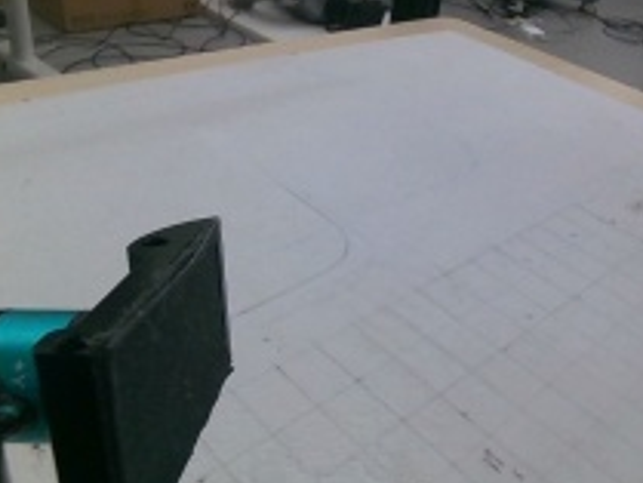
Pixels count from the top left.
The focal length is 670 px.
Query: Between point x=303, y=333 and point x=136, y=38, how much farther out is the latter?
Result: ~206.0 cm
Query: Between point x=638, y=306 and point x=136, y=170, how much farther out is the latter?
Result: ~5.9 cm
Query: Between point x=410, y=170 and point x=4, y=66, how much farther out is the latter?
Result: ~157.0 cm
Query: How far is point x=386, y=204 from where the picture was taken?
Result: ~35.7 cm
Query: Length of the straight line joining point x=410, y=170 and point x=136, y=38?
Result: ~215.1 cm
